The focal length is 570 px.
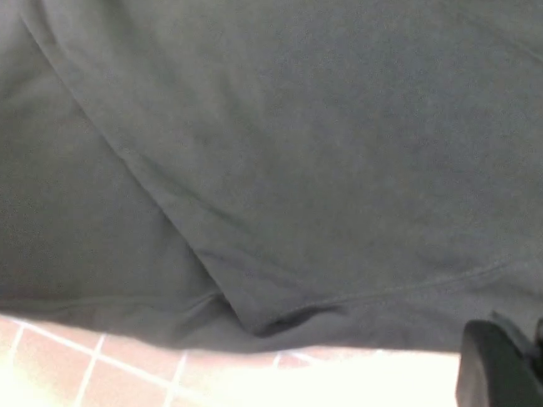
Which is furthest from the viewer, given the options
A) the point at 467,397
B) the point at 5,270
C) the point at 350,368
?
the point at 5,270

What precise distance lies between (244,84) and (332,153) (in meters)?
0.067

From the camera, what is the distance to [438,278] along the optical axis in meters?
0.288

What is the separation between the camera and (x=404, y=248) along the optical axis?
294mm

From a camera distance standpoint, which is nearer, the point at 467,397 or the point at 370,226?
the point at 467,397

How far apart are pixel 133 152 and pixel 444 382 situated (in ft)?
0.706

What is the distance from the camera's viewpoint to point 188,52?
344mm

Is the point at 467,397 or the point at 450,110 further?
the point at 450,110

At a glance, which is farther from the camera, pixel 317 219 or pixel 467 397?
pixel 317 219

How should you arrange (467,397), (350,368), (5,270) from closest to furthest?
1. (467,397)
2. (350,368)
3. (5,270)

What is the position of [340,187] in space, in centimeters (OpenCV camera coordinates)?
(3.7, -0.9, 30.8)

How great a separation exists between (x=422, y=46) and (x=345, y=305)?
148mm

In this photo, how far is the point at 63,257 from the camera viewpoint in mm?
341

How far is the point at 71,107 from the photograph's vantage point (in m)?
0.357

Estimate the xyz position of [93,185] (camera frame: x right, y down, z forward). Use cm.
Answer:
(-10.5, -1.0, 34.4)

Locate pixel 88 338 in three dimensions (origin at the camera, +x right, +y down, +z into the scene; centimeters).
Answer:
(-10.4, 7.7, 32.9)

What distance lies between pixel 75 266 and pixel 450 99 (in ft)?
0.762

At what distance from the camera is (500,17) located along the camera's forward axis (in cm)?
30.3

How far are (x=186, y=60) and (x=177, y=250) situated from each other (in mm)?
113

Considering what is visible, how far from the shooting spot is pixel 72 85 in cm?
35.9

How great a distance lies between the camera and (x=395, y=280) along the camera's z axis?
29.2cm

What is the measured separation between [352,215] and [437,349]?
0.268 feet

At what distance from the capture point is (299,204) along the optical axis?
31.2 centimetres
